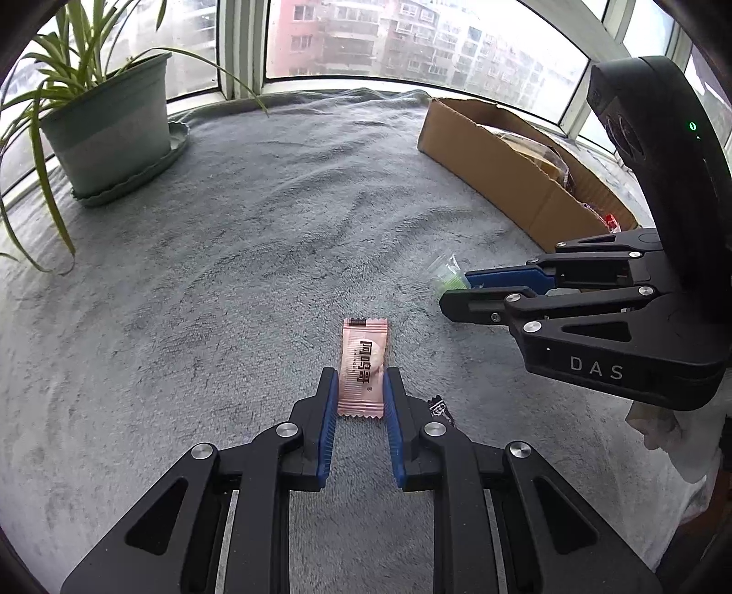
true distance the surface at [405, 323] to the surface at [449, 71] = 0.540 meters
distance from camera to the surface at [576, 139] = 0.596 meters
the surface at [418, 488] z distance from camera = 0.067 meters
the surface at [197, 370] distance from viewpoint = 0.120 meters
the surface at [449, 71]/the surface at [405, 323] closer to camera = the surface at [405, 323]
the surface at [576, 139] → the surface at [550, 320] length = 0.986 meters
the surface at [550, 320] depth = 0.083 meters
